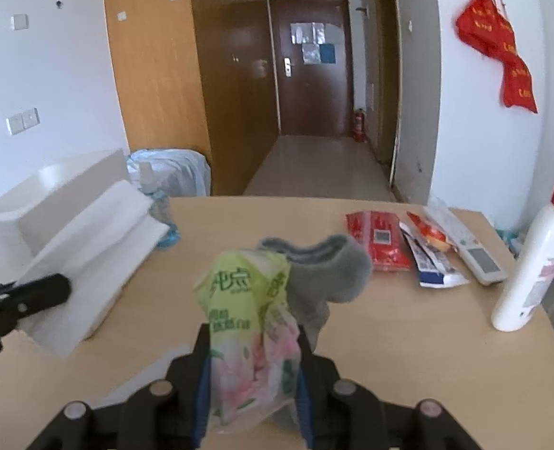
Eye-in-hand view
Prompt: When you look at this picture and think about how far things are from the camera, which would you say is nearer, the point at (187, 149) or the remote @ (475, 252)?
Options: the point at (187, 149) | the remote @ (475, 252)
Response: the remote @ (475, 252)

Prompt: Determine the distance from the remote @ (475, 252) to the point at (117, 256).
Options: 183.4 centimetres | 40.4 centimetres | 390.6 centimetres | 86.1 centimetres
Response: 40.4 centimetres

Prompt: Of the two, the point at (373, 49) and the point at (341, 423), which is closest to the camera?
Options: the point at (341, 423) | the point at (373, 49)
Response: the point at (341, 423)

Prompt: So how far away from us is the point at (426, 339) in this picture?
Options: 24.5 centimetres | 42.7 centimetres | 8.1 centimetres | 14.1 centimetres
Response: 24.5 centimetres

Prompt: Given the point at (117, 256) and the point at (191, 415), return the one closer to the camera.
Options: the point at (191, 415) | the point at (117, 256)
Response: the point at (191, 415)

